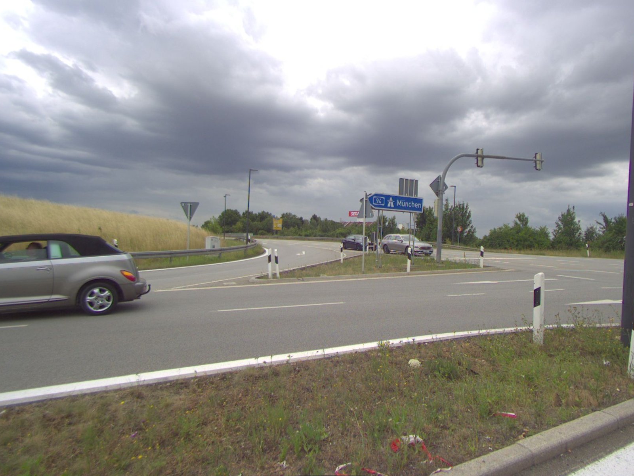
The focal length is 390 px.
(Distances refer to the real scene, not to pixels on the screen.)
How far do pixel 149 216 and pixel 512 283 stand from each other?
92.4 ft

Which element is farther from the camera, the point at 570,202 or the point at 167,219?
the point at 570,202

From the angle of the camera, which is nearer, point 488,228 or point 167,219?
point 167,219

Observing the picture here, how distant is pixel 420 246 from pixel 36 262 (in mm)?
22871

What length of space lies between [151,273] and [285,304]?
2776mm

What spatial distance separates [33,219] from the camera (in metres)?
22.9

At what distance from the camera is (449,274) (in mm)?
14642

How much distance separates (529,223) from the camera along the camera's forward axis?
44808mm

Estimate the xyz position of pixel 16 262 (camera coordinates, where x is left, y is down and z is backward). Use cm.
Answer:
(522, 42, -705)

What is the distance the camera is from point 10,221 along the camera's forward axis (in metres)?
22.4

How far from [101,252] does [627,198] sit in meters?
8.82

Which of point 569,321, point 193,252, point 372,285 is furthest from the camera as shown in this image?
point 193,252

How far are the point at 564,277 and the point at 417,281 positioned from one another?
5889 millimetres

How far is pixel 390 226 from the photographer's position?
66.3 m

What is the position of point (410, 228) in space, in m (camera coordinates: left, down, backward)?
(-14.67, -1.43, -60.21)

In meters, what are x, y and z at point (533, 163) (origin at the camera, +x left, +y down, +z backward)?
(-13.62, -4.51, -23.84)

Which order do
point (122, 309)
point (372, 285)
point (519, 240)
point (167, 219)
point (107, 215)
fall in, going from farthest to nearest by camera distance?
1. point (519, 240)
2. point (167, 219)
3. point (107, 215)
4. point (372, 285)
5. point (122, 309)

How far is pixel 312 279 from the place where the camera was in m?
12.9

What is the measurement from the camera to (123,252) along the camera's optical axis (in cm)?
785

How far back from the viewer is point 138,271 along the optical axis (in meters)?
7.86

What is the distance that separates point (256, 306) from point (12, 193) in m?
40.4

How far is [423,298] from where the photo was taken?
937 centimetres
